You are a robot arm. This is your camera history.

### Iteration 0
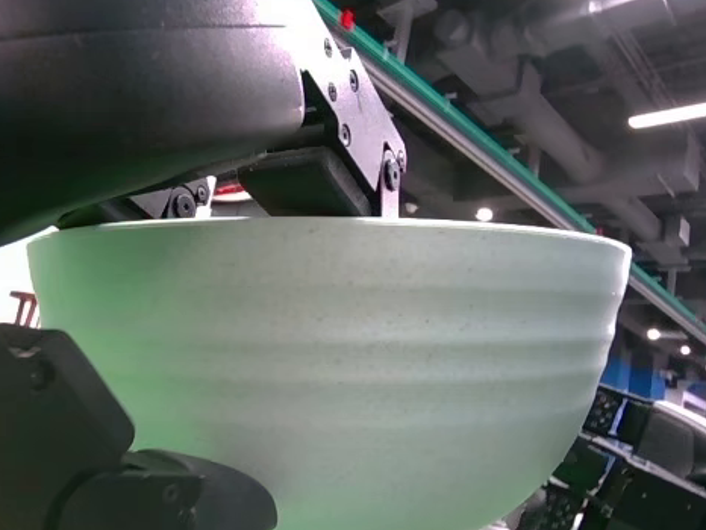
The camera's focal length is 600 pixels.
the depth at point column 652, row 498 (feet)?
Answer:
roughly 0.9 feet

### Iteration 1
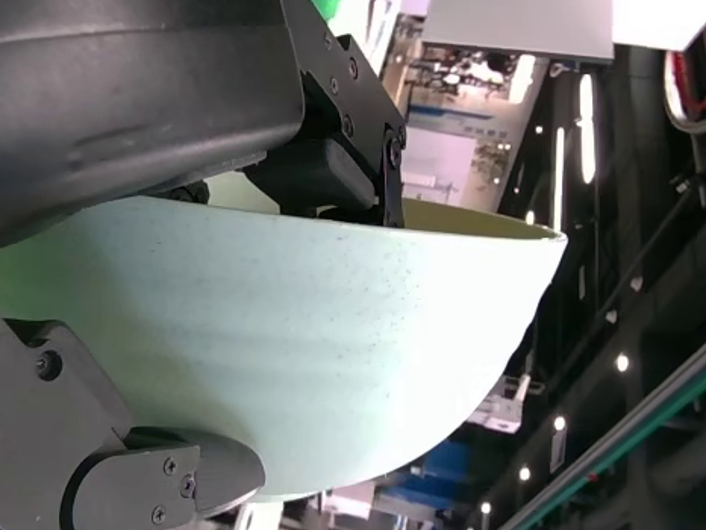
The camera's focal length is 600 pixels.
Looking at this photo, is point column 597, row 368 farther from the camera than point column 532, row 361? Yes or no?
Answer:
no
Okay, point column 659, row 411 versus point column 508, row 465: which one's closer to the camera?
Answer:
point column 659, row 411

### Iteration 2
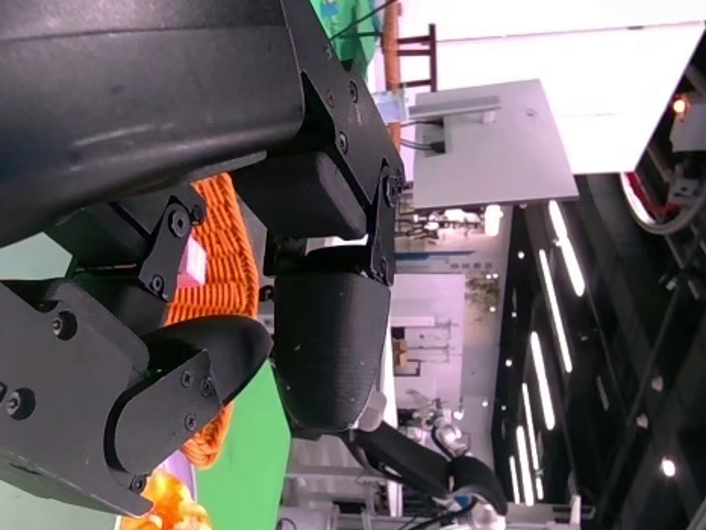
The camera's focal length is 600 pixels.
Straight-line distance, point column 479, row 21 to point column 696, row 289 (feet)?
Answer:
roughly 11.6 feet
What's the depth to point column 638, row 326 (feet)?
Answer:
roughly 16.1 feet
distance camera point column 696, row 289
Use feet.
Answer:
roughly 14.8 feet
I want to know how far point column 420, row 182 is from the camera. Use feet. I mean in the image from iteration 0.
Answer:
roughly 16.8 feet
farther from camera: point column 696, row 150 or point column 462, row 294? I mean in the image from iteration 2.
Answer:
point column 462, row 294
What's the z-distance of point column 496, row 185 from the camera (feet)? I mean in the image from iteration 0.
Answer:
roughly 17.4 feet
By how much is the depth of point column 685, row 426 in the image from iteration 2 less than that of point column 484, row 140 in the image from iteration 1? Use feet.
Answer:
2.5 feet
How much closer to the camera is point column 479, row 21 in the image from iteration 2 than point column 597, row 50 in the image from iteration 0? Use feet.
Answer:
7.3 feet
